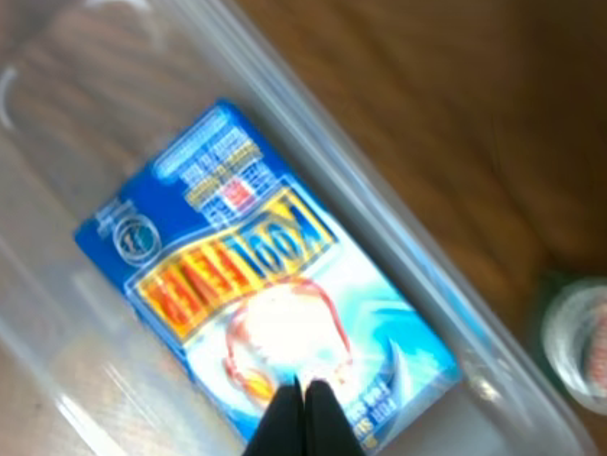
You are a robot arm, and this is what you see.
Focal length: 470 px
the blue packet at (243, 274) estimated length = 6.9 in
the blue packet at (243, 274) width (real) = 4.0 in
